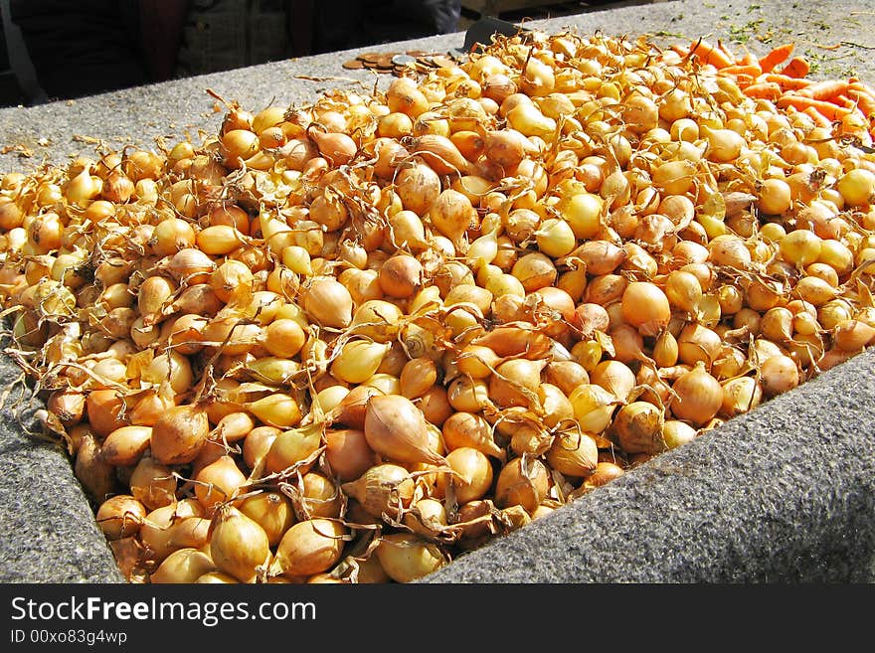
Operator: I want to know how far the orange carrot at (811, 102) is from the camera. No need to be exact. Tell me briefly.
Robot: From the viewpoint of this photo, the orange carrot at (811, 102) is 122 centimeters away.
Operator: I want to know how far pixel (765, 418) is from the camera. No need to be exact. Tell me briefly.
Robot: From the viewpoint of this photo, pixel (765, 418) is 76 centimeters away.
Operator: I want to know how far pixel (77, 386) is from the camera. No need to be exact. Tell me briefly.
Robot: From the viewpoint of this photo, pixel (77, 386) is 80 centimeters away.
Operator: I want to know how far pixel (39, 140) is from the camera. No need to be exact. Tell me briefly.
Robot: From the viewpoint of this photo, pixel (39, 140) is 117 centimeters away.
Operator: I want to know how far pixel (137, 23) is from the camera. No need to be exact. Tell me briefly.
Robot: From the viewpoint of this photo, pixel (137, 23) is 150 centimeters away.
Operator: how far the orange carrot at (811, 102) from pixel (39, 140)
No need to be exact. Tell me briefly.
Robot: Going straight from the orange carrot at (811, 102) to pixel (39, 140) covers 94 centimeters.
